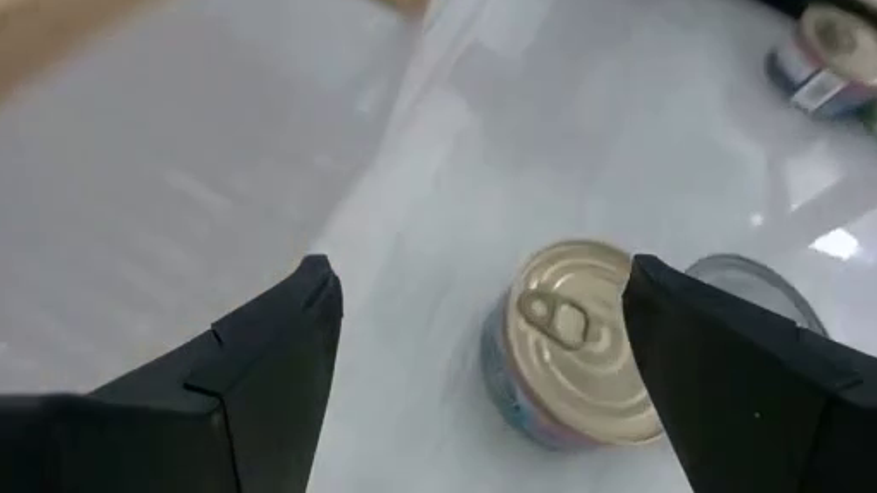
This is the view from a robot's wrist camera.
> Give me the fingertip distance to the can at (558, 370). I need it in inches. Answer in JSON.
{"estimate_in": 4.8}
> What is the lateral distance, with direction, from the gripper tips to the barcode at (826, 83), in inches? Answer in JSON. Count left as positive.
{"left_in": -11.1}
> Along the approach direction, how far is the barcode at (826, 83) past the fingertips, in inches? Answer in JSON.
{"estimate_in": 12.3}
